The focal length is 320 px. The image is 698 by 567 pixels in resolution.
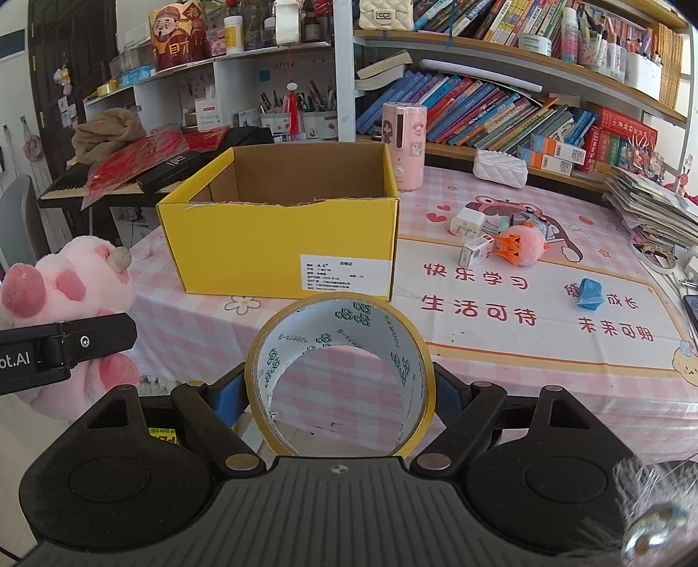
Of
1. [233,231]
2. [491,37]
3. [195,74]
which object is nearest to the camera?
[233,231]

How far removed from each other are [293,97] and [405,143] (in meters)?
0.37

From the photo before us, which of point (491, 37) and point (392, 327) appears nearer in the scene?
point (392, 327)

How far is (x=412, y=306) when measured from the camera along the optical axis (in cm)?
33.8

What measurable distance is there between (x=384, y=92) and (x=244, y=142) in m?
0.39

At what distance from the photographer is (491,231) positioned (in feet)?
1.53

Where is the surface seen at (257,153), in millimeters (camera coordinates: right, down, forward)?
(-122, -208, 455)

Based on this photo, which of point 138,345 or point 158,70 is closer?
point 138,345

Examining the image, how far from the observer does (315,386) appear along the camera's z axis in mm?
339

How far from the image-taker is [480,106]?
66.2cm

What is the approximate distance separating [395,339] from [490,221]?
0.44 m

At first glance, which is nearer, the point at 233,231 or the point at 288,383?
the point at 233,231

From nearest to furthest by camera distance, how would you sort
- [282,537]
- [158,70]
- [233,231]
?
[282,537] < [233,231] < [158,70]

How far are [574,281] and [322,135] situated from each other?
2.632ft

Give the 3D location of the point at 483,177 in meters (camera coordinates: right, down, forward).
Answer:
(0.320, -0.249, 0.636)

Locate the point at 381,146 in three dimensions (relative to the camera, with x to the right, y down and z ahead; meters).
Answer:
(0.067, -0.219, 0.461)

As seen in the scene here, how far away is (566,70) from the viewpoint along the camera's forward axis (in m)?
0.51

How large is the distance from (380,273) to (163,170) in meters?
0.60

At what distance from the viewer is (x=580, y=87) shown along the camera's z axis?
23.20 inches

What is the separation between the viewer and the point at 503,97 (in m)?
0.62

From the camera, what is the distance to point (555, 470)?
46mm

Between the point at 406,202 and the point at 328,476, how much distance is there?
0.54 meters

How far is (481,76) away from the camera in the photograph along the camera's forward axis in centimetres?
60.2
